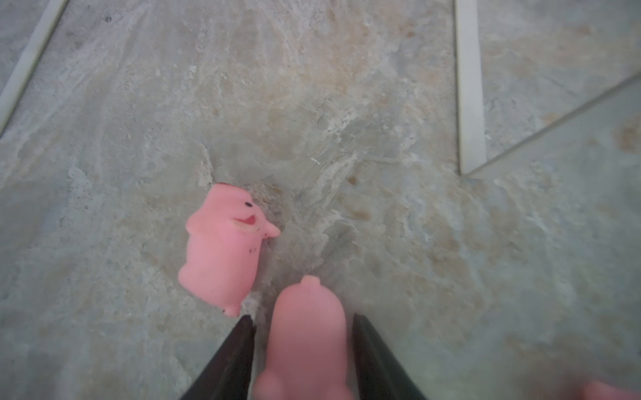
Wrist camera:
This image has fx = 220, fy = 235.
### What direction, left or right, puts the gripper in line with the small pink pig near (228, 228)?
Left.

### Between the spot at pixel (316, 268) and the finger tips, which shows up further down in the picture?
The finger tips.

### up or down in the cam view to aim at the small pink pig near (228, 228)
Up.

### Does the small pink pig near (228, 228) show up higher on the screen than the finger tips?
Yes.

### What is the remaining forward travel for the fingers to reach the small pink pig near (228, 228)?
About 0.010 m.

